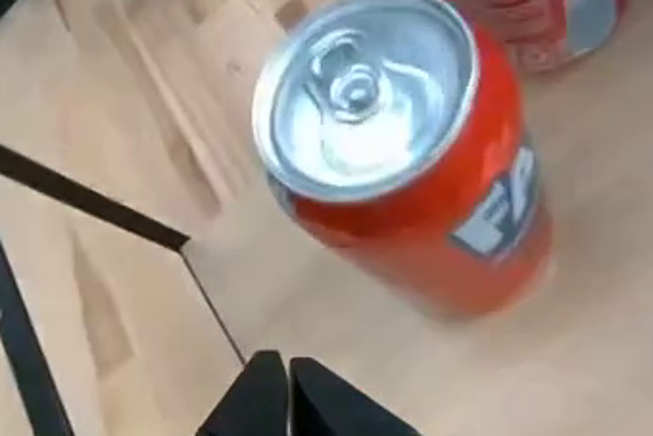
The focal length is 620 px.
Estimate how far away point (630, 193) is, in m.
0.220
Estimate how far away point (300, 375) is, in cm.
9.3
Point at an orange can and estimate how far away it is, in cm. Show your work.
Position in the image: (396, 154)
Opposite edges: (337, 250), (499, 45)
Apparent size = √((499 - 337)² + (250 - 45)²) = 261 px
Real size ≈ 6.1 cm
Depth = focal length · real size / apparent size = 620 · 6.1 / 261 = 14.5 cm
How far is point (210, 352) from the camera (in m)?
0.347
